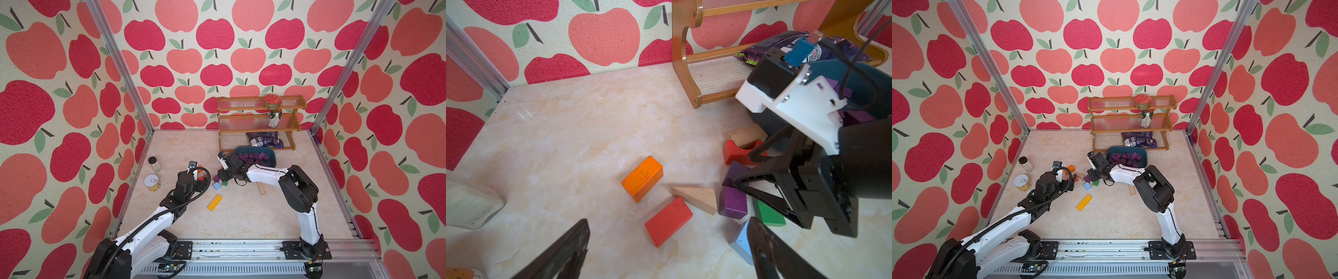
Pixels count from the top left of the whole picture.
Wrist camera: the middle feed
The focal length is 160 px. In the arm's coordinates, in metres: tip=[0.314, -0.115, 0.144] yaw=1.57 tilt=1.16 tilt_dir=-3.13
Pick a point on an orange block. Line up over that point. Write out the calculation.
Orange block: pixel (642, 178)
Going straight down, the gripper lands at: (670, 249)
Error right in the picture ≈ -0.038 m
Error up in the picture ≈ 0.078 m
Picture right, in the arm's axes = (cos(yaw), sin(yaw)) = (cos(1.57), sin(1.57)) = (0.001, 1.000)
Picture up, in the arm's axes = (-sin(yaw), cos(yaw)) = (-1.000, 0.001)
Move = error right * picture right + error up * picture up = -0.038 * (0.001, 1.000) + 0.078 * (-1.000, 0.001) = (-0.078, -0.038) m
Goal = tip + move = (0.314, -0.115) + (-0.078, -0.038) = (0.236, -0.153) m
Length of the move = sqrt((-0.078)^2 + (-0.038)^2) = 0.087 m
Lined up already (within 0.02 m)? 0.087 >= 0.02, so no
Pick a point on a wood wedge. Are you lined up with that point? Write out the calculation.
Wood wedge: pixel (697, 199)
Going straight down, the gripper lands at: (670, 249)
Error right in the picture ≈ 0.037 m
Error up in the picture ≈ 0.049 m
Picture right, in the arm's axes = (cos(yaw), sin(yaw)) = (cos(1.57), sin(1.57)) = (0.001, 1.000)
Picture up, in the arm's axes = (-sin(yaw), cos(yaw)) = (-1.000, 0.001)
Move = error right * picture right + error up * picture up = 0.037 * (0.001, 1.000) + 0.049 * (-1.000, 0.001) = (-0.049, 0.037) m
Goal = tip + move = (0.314, -0.115) + (-0.049, 0.037) = (0.265, -0.078) m
Length of the move = sqrt((-0.049)^2 + 0.037^2) = 0.061 m
Lined up (within 0.02 m)? 0.061 >= 0.02, so no
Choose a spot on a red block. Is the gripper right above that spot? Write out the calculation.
Red block: pixel (667, 220)
Going straight down, the gripper lands at: (670, 249)
Error right in the picture ≈ -0.003 m
Error up in the picture ≈ 0.029 m
Picture right, in the arm's axes = (cos(yaw), sin(yaw)) = (cos(1.57), sin(1.57)) = (0.001, 1.000)
Picture up, in the arm's axes = (-sin(yaw), cos(yaw)) = (-1.000, 0.001)
Move = error right * picture right + error up * picture up = -0.003 * (0.001, 1.000) + 0.029 * (-1.000, 0.001) = (-0.029, -0.003) m
Goal = tip + move = (0.314, -0.115) + (-0.029, -0.003) = (0.285, -0.118) m
Length of the move = sqrt((-0.029)^2 + (-0.003)^2) = 0.029 m
Lined up (within 0.02 m)? 0.029 >= 0.02, so no
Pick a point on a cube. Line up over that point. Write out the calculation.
Cube: pixel (733, 202)
Going straight down, the gripper lands at: (670, 249)
Error right in the picture ≈ 0.082 m
Error up in the picture ≈ 0.044 m
Picture right, in the arm's axes = (cos(yaw), sin(yaw)) = (cos(1.57), sin(1.57)) = (0.001, 1.000)
Picture up, in the arm's axes = (-sin(yaw), cos(yaw)) = (-1.000, 0.001)
Move = error right * picture right + error up * picture up = 0.082 * (0.001, 1.000) + 0.044 * (-1.000, 0.001) = (-0.044, 0.082) m
Goal = tip + move = (0.314, -0.115) + (-0.044, 0.082) = (0.270, -0.033) m
Length of the move = sqrt((-0.044)^2 + 0.082^2) = 0.093 m
Lined up already (within 0.02 m)? 0.093 >= 0.02, so no
